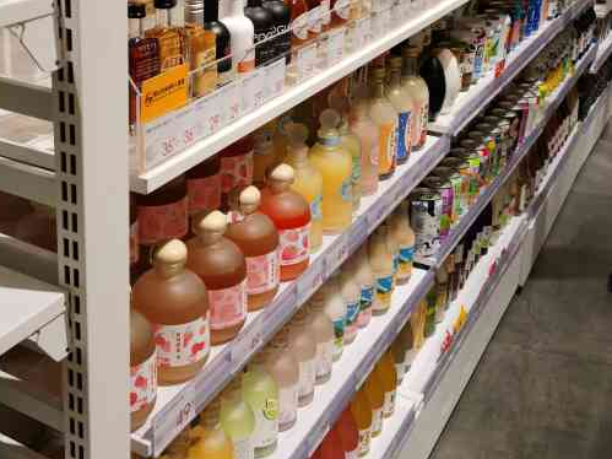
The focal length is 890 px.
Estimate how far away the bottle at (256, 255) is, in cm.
110.8
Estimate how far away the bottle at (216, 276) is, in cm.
103.8
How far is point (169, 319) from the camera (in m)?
0.926
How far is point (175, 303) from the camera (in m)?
0.926
